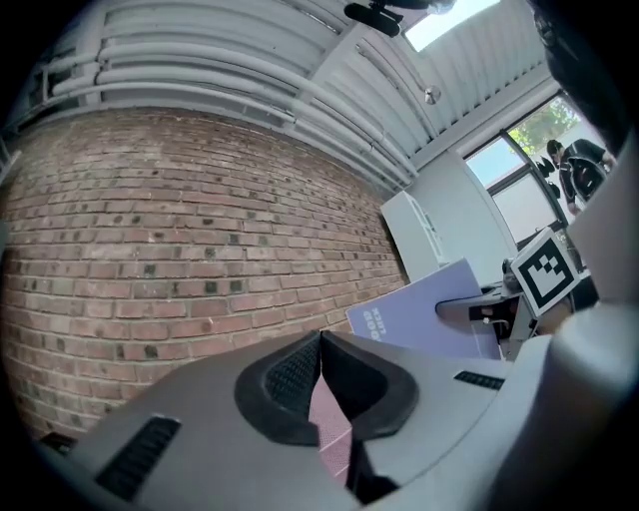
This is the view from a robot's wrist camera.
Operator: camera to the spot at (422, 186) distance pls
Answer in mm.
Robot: The camera is 1891 mm from the spot at (422, 186).
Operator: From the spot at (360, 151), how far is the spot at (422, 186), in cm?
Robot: My estimate is 125.2 cm.
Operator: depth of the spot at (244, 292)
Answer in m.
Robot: Depth: 0.460 m.
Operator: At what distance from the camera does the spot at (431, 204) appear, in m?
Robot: It's roughly 1.788 m from the lens.
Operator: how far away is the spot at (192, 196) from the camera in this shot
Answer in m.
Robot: The camera is 0.457 m from the spot at (192, 196).
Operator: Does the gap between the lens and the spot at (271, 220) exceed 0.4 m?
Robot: yep
